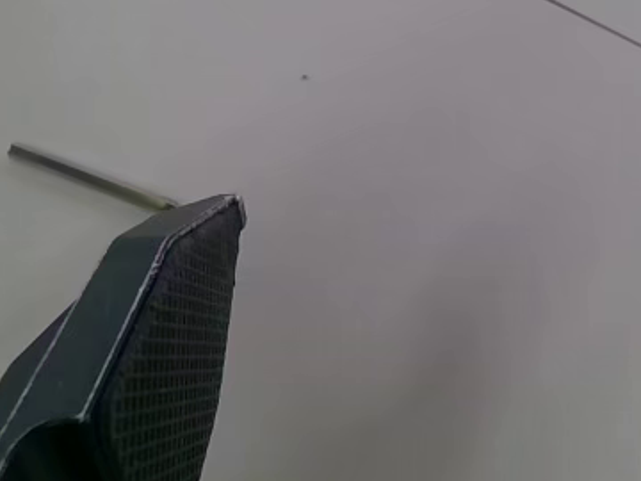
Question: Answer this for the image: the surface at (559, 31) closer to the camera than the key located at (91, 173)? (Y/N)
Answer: N

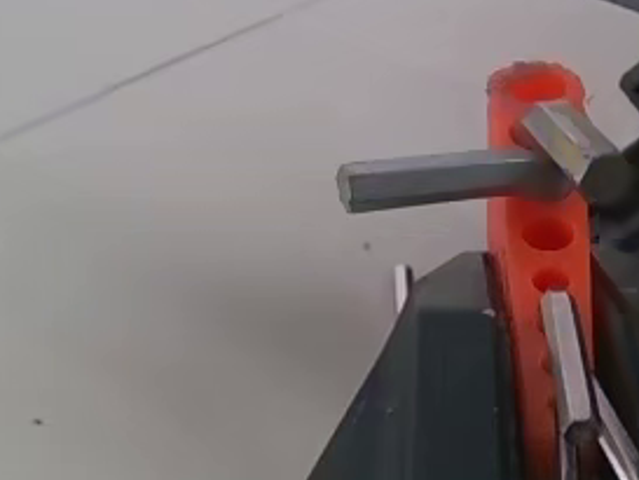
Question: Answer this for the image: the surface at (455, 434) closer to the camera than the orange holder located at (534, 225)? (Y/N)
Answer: Y

